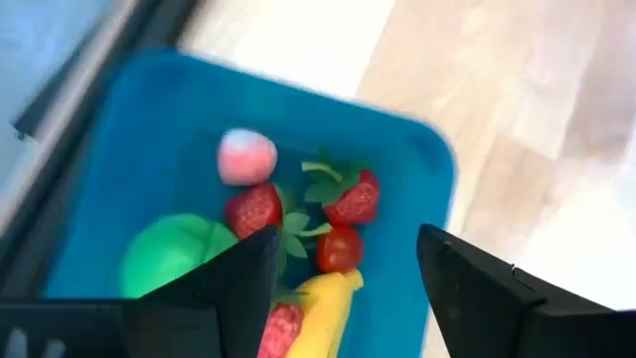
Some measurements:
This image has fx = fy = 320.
### Fingertips to the green pepper at 175,253, what's the distance? Roughly is fine. Tell me briefly.
7 cm, roughly.

### With depth held fixed, what translation aligns the gripper with the banana at 323,304? Roughly is fine. Tell me briefly.
1 cm left and 4 cm down should do it.

